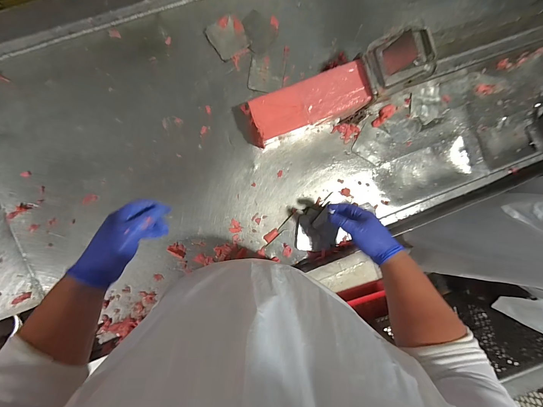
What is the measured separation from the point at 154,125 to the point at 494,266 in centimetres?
91.7

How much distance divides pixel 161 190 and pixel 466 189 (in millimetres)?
771

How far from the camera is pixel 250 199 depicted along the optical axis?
0.666 metres

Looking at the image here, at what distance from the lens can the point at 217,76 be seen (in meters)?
0.655

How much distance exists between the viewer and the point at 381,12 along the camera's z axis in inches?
26.72

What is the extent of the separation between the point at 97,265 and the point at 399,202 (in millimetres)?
652

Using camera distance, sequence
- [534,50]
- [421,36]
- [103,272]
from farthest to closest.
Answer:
[534,50] > [421,36] > [103,272]

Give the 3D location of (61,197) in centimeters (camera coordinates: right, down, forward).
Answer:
(-47.4, -1.2, 63.8)

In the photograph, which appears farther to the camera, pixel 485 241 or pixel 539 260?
pixel 485 241

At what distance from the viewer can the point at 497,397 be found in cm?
28.7

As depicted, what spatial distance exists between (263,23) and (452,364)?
76.1cm

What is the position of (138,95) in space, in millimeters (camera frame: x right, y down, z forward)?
(-305, -250, 650)

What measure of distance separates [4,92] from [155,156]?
0.334m

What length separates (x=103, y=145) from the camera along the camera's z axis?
2.117 feet

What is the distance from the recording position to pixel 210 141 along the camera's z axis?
66.2 cm

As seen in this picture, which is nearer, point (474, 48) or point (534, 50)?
point (474, 48)

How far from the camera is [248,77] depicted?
0.664m

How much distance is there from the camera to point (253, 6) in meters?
0.658

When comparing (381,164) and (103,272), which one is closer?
(103,272)

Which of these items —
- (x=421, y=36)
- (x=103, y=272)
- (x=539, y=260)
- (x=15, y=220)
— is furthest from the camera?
(x=15, y=220)

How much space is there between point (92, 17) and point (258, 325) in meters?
0.755

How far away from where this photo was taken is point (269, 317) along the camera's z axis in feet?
0.888

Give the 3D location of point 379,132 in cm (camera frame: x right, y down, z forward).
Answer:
(27.6, -17.8, 67.6)
